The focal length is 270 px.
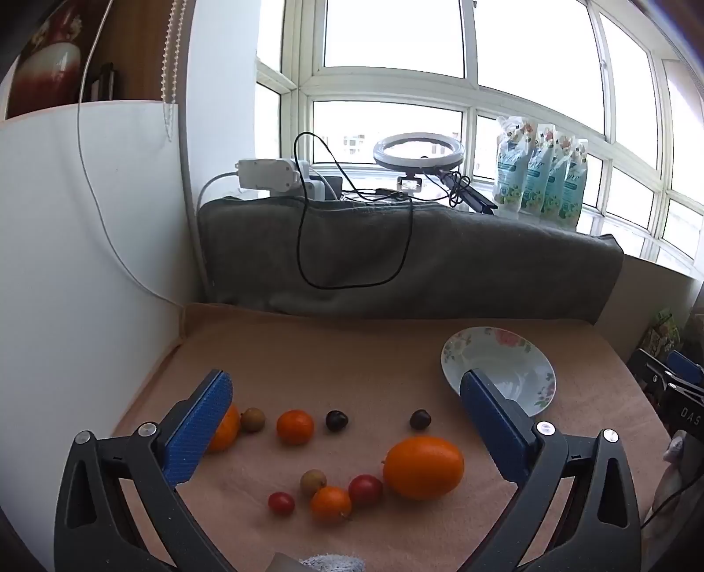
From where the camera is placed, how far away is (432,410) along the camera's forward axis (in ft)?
0.994

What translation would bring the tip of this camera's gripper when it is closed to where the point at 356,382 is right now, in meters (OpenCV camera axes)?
(0.012, 0.084, 0.216)

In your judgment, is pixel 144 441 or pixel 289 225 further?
pixel 289 225

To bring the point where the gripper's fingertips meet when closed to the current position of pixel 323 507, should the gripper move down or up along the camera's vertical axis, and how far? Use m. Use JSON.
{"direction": "down", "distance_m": 0.151}

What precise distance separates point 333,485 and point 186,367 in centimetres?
27.0

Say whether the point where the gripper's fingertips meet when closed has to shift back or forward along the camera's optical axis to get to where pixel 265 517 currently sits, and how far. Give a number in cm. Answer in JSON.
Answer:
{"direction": "forward", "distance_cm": 5.2}

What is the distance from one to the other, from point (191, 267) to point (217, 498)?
371 millimetres

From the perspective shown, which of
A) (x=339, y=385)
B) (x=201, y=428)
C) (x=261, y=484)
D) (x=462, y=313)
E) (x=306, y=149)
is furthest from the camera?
(x=306, y=149)

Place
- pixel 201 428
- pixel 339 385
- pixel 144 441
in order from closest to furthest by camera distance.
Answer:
pixel 144 441, pixel 201 428, pixel 339 385

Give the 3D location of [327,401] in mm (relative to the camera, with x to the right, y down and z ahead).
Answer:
(-25, 135, 319)

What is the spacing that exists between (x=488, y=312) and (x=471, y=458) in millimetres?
270

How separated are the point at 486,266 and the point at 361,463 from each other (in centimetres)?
32.7

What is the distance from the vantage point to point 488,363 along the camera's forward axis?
359 mm

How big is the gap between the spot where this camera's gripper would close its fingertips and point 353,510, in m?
0.183

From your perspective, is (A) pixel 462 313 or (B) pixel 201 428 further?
(A) pixel 462 313

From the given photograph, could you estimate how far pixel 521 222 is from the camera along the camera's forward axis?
0.365 metres

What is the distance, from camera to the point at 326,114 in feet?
3.157

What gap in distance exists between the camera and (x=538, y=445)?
55mm

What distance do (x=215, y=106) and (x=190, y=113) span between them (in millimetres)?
89

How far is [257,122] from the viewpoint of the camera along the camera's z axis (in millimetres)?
731

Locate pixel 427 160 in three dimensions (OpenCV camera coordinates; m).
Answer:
(0.187, -0.306, 0.556)

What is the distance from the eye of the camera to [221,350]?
1.259 ft

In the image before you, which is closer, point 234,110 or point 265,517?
point 265,517

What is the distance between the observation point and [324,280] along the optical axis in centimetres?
41.4

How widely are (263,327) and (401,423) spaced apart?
0.267 m

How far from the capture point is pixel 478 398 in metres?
0.089

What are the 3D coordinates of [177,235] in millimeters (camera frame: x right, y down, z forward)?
(-277, -93, 373)
